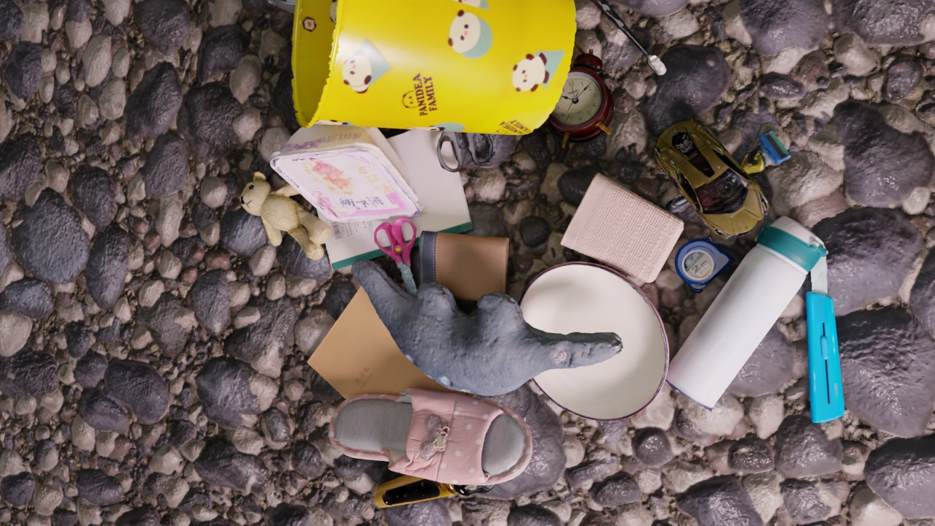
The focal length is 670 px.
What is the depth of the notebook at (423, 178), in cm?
89.1
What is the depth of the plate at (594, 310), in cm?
78.1
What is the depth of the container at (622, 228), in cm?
76.9
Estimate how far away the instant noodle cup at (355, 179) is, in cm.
81.8
